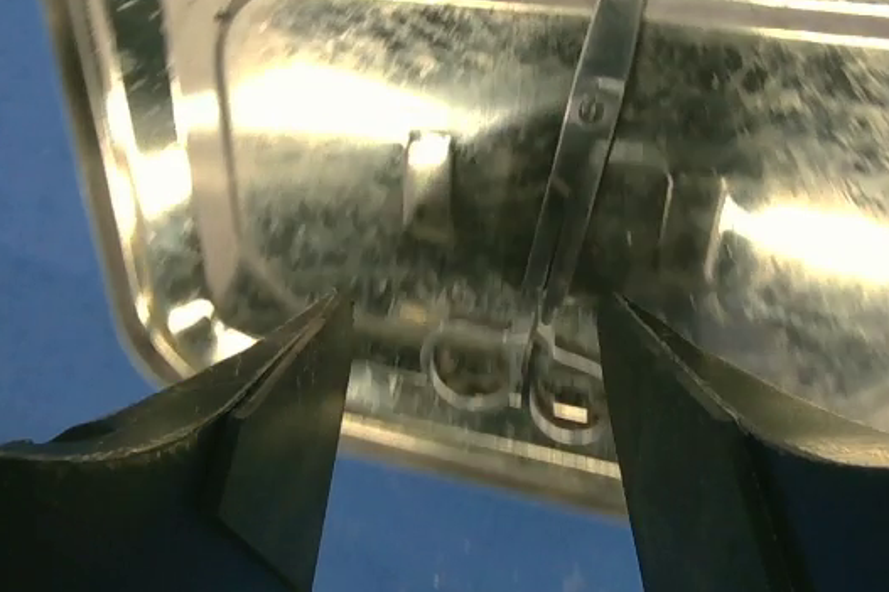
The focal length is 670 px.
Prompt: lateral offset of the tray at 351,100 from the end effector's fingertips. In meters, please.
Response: 0.029 meters to the left

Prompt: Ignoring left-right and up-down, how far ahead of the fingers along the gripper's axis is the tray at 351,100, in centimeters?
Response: 4.0 centimeters

